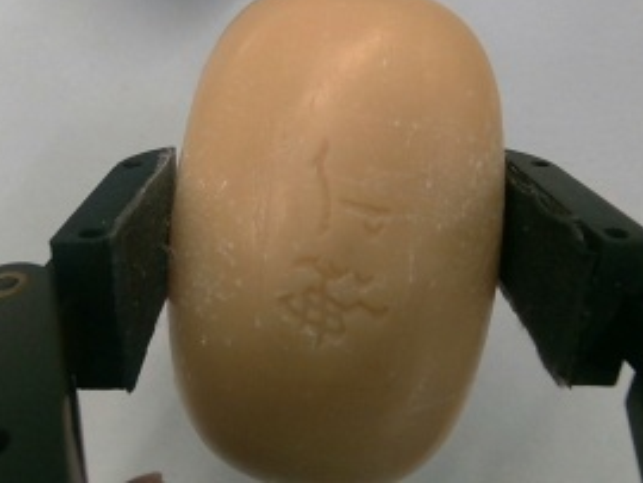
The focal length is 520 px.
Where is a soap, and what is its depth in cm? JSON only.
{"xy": [341, 191], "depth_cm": 7.9}
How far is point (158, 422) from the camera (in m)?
0.164
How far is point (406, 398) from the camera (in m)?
0.083
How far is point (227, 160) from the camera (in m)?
0.084
